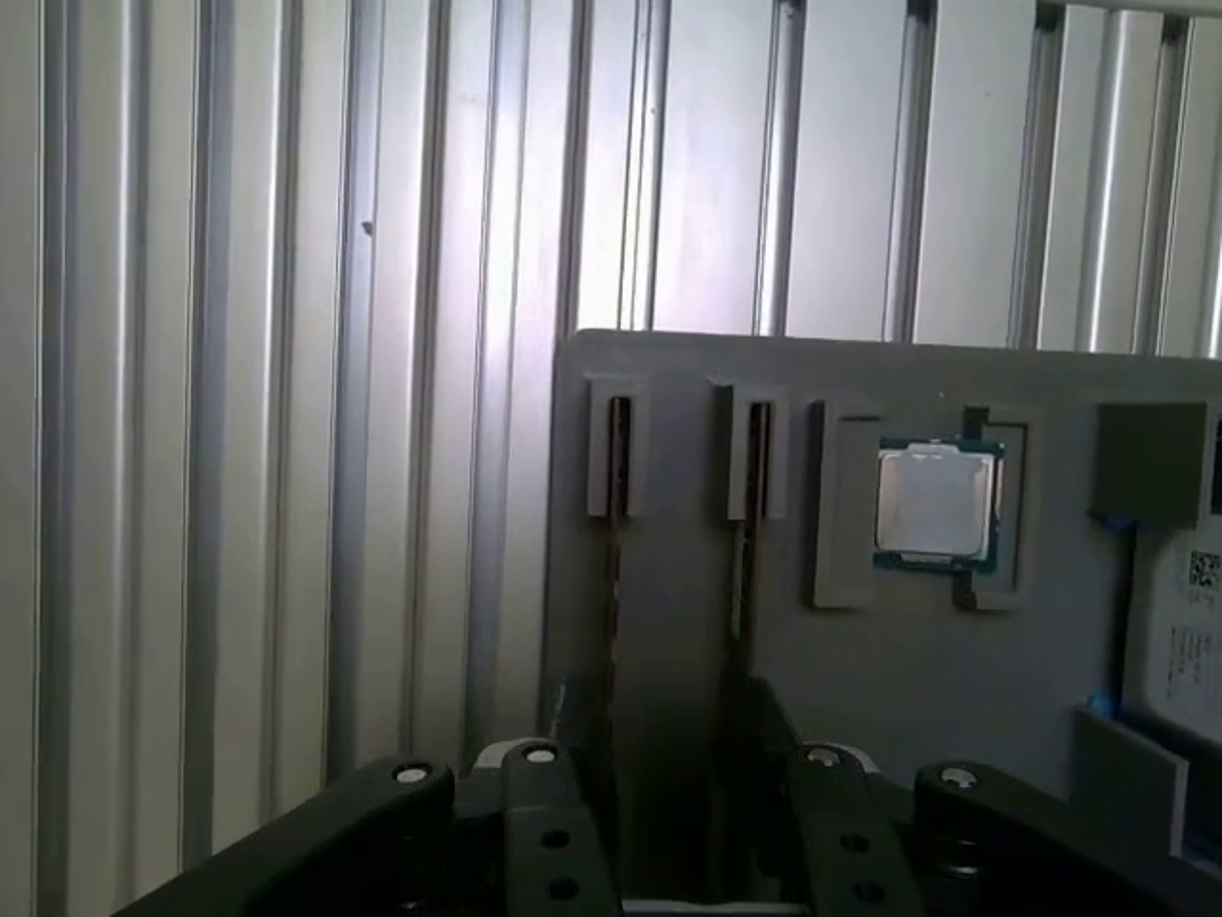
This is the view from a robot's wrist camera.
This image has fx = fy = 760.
How wide is the processor chip where the fingers would close on it?
1: 32 millimeters
2: 22 millimeters
Answer: 1
